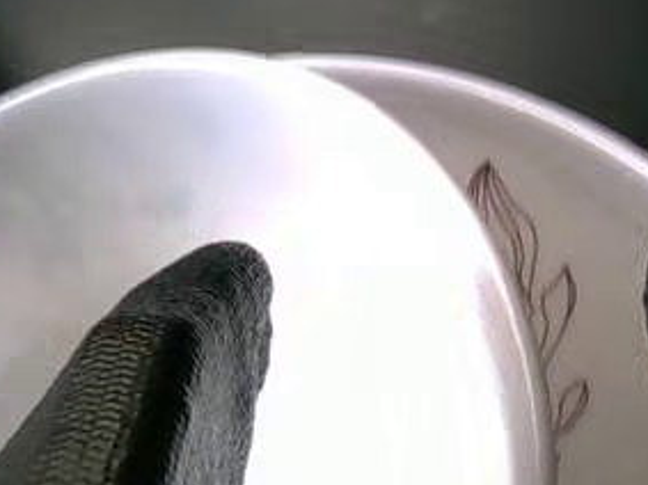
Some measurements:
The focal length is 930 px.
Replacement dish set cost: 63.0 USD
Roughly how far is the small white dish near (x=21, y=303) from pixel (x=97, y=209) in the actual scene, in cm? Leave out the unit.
2.3

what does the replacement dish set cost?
The replacement dish set costs 63.0 USD.

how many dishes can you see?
two

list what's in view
Two pale dishes, one with a leaf pattern, and a dark textured gripper finger.

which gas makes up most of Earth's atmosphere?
nitrogen

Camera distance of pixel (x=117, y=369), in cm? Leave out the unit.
7.2

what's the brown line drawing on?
the right-hand dish

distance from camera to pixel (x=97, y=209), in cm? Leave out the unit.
15.9

